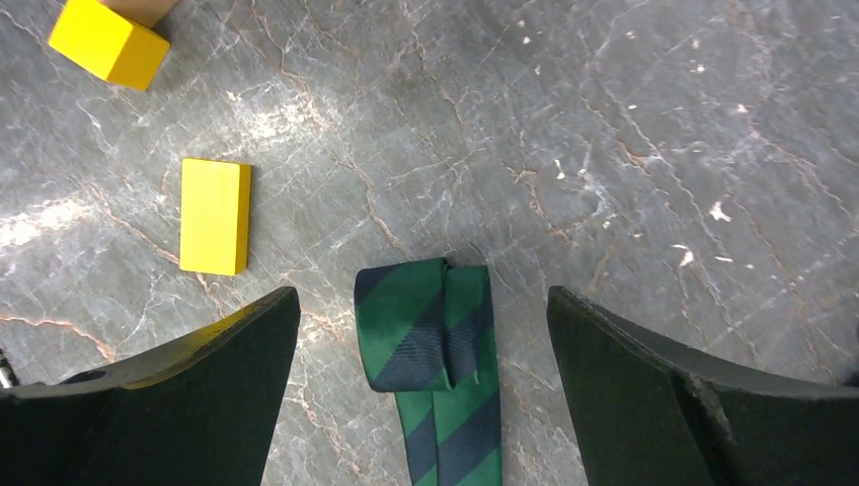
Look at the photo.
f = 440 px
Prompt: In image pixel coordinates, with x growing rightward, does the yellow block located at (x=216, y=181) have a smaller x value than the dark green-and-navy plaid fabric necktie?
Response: yes

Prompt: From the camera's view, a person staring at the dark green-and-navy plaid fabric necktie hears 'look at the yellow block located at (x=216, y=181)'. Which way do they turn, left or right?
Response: left

